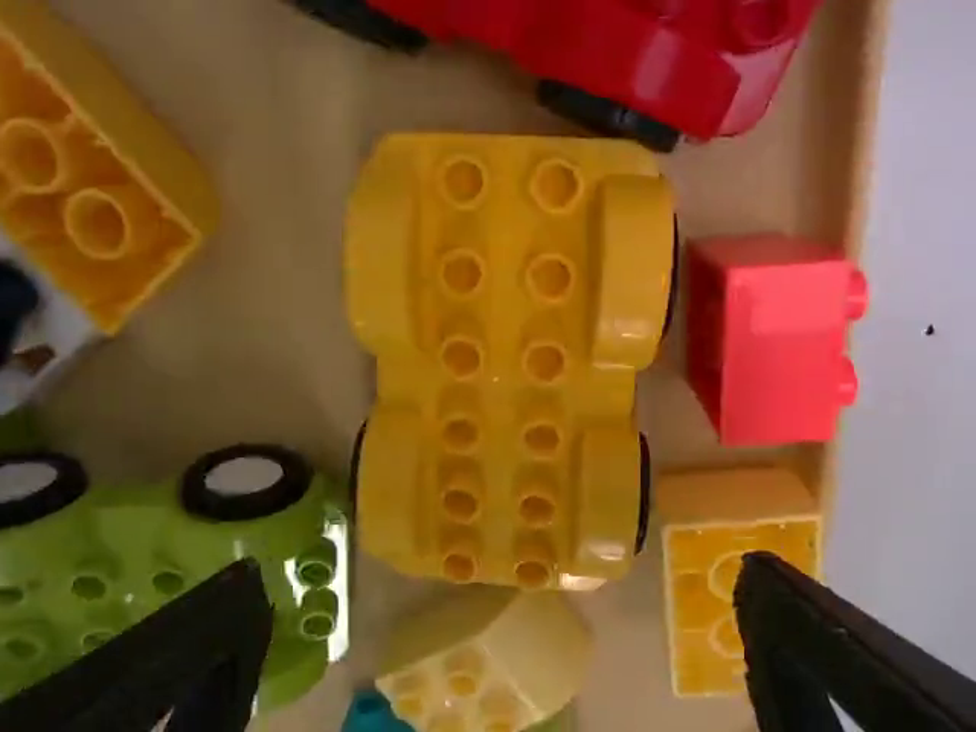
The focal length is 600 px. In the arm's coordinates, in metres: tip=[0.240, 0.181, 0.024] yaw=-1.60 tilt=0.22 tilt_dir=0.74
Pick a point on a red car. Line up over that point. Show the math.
Red car: pixel (671, 52)
Going straight down, the gripper lands at: (522, 512)
Error right in the picture ≈ 0.023 m
Error up in the picture ≈ 0.080 m
Picture right, in the arm's axes = (cos(yaw), sin(yaw)) = (cos(-1.60), sin(-1.60)) = (-0.029, -1.000)
Picture up, in the arm's axes = (-sin(yaw), cos(yaw)) = (1.000, -0.029)
Move = error right × picture right + error up × picture up = 0.023 × (-0.029, -1.000) + 0.080 × (1.000, -0.029) = (0.079, -0.025) m
Goal = tip + move = (0.240, 0.181) + (0.079, -0.025) = (0.319, 0.156) m
Length of the move = √(0.079² + (-0.025)²) = 0.083 m
Lined up before the move (within 0.02 m)? 0.083 ≥ 0.02, so no
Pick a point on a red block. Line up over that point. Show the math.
Red block: pixel (776, 340)
Going straight down, the gripper lands at: (522, 512)
Error right in the picture ≈ 0.043 m
Error up in the picture ≈ 0.036 m
Picture right, in the arm's axes = (cos(yaw), sin(yaw)) = (cos(-1.60), sin(-1.60)) = (-0.029, -1.000)
Picture up, in the arm's axes = (-sin(yaw), cos(yaw)) = (1.000, -0.029)
Move = error right × picture right + error up × picture up = 0.043 × (-0.029, -1.000) + 0.036 × (1.000, -0.029) = (0.035, -0.044) m
Goal = tip + move = (0.240, 0.181) + (0.035, -0.044) = (0.275, 0.137) m
Length of the move = √(0.035² + (-0.044)²) = 0.056 m
Lined up before the move (within 0.02 m)? 0.056 ≥ 0.02, so no
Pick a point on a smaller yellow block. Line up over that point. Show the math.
Smaller yellow block: pixel (696, 589)
Going straight down, the gripper lands at: (522, 512)
Error right in the picture ≈ 0.038 m
Error up in the picture ≈ -0.025 m
Picture right, in the arm's axes = (cos(yaw), sin(yaw)) = (cos(-1.60), sin(-1.60)) = (-0.029, -1.000)
Picture up, in the arm's axes = (-sin(yaw), cos(yaw)) = (1.000, -0.029)
Move = error right × picture right + error up × picture up = 0.038 × (-0.029, -1.000) + (-0.025) × (1.000, -0.029) = (-0.026, -0.037) m
Goal = tip + move = (0.240, 0.181) + (-0.026, -0.037) = (0.214, 0.144) m
Length of the move = √((-0.026)² + (-0.037)²) = 0.045 m
Lined up before the move (within 0.02 m)? 0.045 ≥ 0.02, so no
